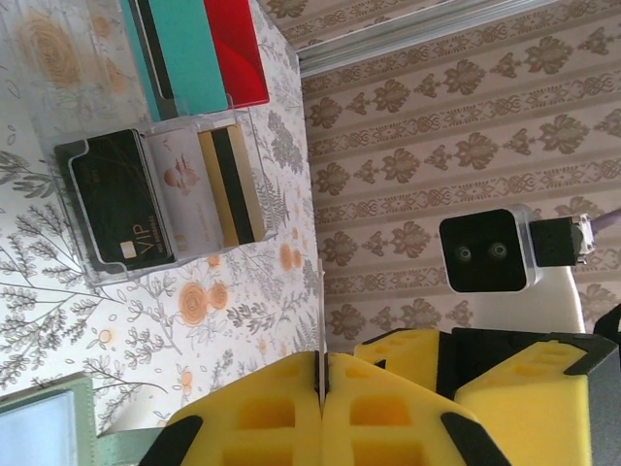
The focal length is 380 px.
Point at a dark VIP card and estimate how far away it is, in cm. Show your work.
Location: (107, 179)
Edge pixels: (95, 138), (133, 269)
Span in the image = √((133 − 95)² + (269 − 138)²) = 136 px
Real span ≈ 8.7 cm
Depth = focal length × real span / span in the image = 380 × 8.7 / 136 = 24.3 cm
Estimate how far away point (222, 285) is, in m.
0.398
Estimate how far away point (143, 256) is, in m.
0.252
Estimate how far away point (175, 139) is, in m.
0.256
